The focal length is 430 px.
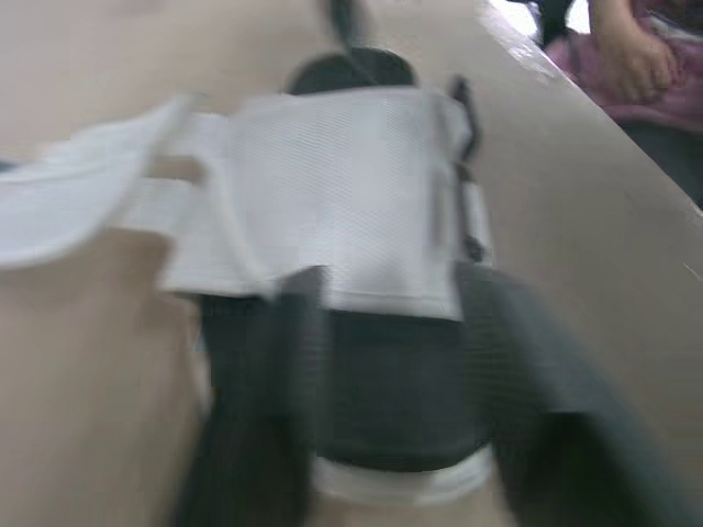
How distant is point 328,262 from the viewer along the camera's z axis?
4.82 inches

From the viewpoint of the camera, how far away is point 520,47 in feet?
0.92

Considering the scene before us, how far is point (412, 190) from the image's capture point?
13.6 centimetres

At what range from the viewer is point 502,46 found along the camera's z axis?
27.8 centimetres

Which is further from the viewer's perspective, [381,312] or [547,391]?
[381,312]

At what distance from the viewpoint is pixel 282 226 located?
130 millimetres

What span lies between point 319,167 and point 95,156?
0.09m

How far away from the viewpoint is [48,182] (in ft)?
0.49

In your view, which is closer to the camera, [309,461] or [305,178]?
[309,461]

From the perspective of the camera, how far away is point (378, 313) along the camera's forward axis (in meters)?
0.12

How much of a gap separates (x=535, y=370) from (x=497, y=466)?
0.077ft

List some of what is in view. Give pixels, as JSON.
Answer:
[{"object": "person", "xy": [649, 55]}]

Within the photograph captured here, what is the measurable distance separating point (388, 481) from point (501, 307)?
5.2 centimetres

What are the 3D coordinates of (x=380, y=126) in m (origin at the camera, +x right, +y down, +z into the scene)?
(0.010, -0.047, 0.148)

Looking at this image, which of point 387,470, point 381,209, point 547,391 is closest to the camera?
point 547,391

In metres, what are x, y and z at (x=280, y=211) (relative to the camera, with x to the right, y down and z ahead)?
(-0.022, -0.016, 0.134)

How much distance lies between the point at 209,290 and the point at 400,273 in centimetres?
5.4

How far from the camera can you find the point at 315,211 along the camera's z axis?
5.27 inches
